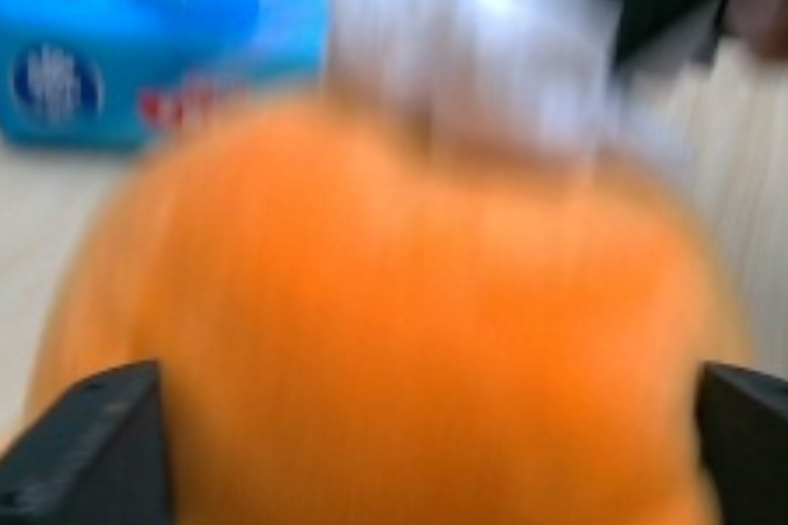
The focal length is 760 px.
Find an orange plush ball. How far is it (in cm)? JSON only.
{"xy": [429, 323], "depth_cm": 8.8}
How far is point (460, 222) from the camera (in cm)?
9.3
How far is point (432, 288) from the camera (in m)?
0.089
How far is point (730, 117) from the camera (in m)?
0.346
